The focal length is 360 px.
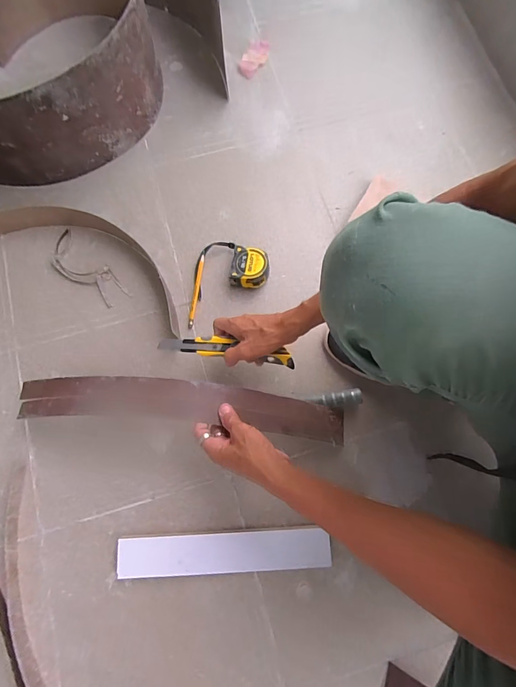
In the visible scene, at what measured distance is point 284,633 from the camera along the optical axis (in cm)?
51.8

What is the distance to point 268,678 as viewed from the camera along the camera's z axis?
50.5 cm

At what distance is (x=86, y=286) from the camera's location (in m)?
0.654

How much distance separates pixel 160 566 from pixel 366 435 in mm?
364

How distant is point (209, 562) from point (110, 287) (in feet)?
1.571

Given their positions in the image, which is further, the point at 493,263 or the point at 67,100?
the point at 67,100

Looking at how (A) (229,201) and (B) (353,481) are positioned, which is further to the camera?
(A) (229,201)

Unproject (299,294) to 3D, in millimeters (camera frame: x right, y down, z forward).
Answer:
(74, -89, 649)

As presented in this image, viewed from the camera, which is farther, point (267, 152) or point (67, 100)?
point (267, 152)

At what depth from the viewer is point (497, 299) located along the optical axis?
0.200 m

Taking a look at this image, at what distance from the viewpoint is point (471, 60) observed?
2.600 feet

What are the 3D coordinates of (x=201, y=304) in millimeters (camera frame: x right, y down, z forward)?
(-101, -68, 642)

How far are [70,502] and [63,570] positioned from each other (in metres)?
0.095

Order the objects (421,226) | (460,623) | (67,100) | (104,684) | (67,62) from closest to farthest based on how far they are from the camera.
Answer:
1. (421,226)
2. (460,623)
3. (104,684)
4. (67,100)
5. (67,62)

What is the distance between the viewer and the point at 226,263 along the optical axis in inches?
26.27

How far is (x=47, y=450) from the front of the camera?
0.582 metres

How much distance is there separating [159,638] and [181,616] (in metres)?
0.040

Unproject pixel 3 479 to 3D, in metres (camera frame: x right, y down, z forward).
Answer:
(-0.403, 0.215, 0.574)

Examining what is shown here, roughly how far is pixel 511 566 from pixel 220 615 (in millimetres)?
416

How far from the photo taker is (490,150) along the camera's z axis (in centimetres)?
71.2

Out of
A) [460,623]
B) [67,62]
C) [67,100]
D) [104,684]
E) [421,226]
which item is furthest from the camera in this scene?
[67,62]

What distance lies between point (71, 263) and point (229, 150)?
14.72 inches

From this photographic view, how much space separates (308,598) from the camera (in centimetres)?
52.9
